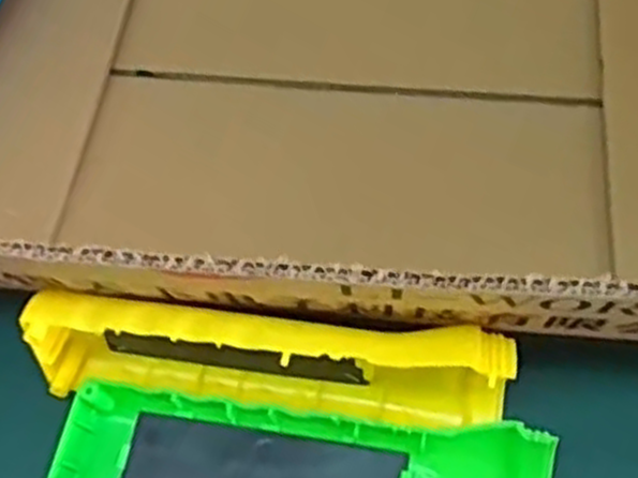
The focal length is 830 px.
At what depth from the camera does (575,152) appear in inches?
12.62

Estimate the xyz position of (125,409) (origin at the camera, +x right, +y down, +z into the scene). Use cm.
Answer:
(-6.5, 5.7, 29.4)

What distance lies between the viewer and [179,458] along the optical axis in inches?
11.33

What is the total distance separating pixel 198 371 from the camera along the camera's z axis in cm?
30.1

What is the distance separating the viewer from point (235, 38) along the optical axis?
37.9cm

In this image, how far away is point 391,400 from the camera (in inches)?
11.42

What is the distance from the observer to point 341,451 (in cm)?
28.1

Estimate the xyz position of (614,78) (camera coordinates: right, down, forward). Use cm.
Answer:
(11.9, -6.5, 32.5)

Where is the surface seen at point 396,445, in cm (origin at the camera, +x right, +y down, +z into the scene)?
(2.5, 6.4, 27.3)

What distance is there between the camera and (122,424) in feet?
0.965

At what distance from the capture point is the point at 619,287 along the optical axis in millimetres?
219

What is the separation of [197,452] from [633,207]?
17.6 centimetres

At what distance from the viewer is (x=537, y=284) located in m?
0.223
